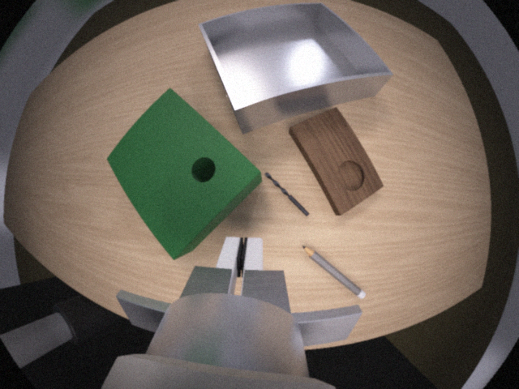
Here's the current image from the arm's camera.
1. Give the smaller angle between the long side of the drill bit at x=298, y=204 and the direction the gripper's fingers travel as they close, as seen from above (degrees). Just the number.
44
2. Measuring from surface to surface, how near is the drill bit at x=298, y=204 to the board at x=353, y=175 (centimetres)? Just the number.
2.2
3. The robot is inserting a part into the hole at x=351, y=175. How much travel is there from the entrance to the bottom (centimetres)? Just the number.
0.5
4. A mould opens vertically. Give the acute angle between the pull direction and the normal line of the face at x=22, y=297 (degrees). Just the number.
90
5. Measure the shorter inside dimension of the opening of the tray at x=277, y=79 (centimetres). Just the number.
14.3
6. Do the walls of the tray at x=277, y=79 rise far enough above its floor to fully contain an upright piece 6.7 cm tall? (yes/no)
no
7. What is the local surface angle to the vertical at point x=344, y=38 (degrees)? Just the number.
0
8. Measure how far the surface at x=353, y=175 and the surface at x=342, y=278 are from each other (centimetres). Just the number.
9.8
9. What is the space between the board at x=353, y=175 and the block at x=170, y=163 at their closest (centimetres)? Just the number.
4.6
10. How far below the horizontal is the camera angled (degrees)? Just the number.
84
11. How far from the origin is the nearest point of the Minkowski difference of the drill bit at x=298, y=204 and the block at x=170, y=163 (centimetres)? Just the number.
0.5
